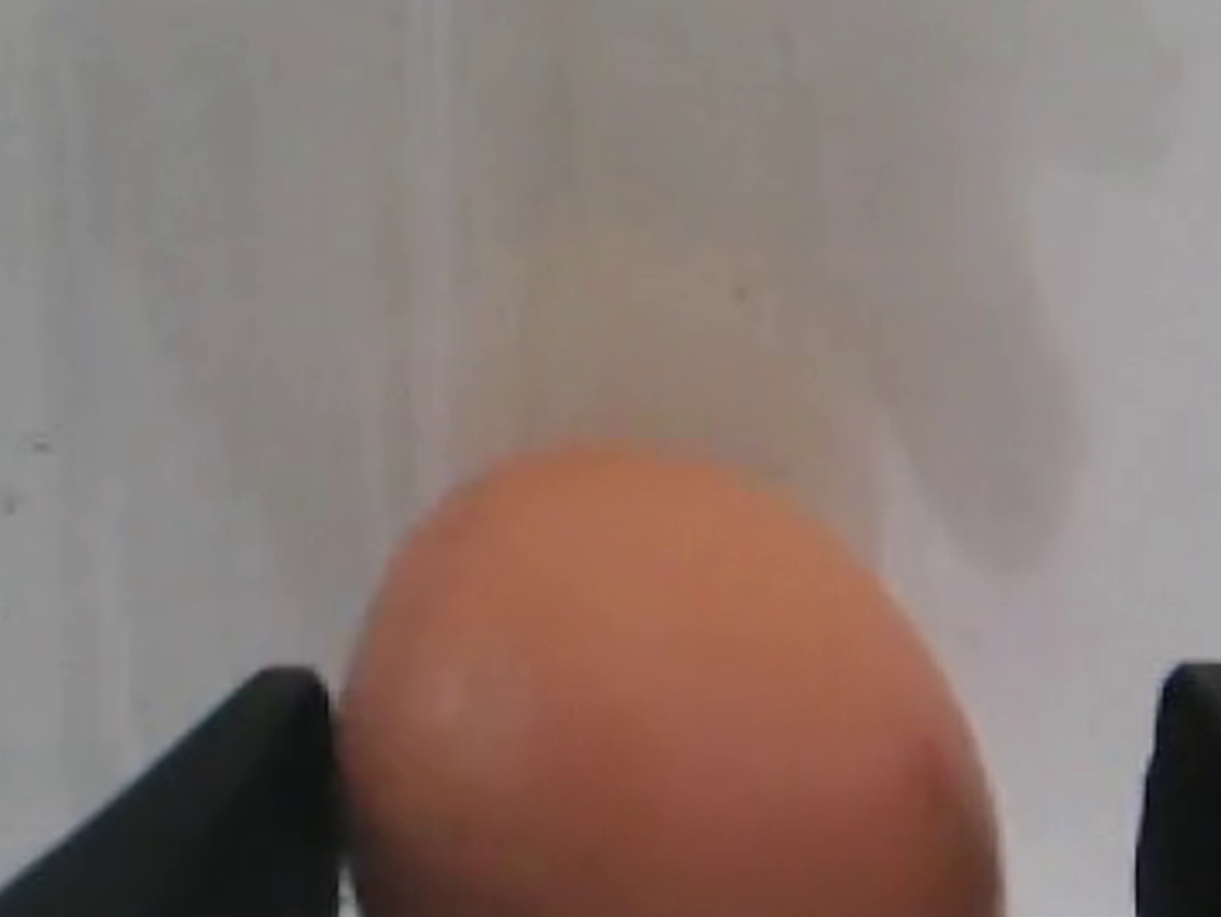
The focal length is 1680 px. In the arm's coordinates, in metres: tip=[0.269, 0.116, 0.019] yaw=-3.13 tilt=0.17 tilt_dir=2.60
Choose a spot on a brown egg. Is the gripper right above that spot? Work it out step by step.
Brown egg: pixel (672, 812)
Where the gripper would land: (753, 786)
Offset right in the image ≈ -0.007 m
Offset up in the image ≈ 0.009 m
Image right, in the arm's axes = (cos(yaw), sin(yaw)) = (cos(-3.13), sin(-3.13)) = (-1.000, -0.012)
Image up, in the arm's axes = (-sin(yaw), cos(yaw)) = (0.012, -1.000)
Move = offset right × image right + offset up × image up = -0.007 × (-1.000, -0.012) + 0.009 × (0.012, -1.000) = (0.007, -0.009) m
Goal = tip + move = (0.269, 0.116) + (0.007, -0.009) = (0.276, 0.107) m
Distance to move = √(0.007² + (-0.009)²) = 0.011 m
Lined up (within 0.02 m)? 0.011 < 0.02, so yes
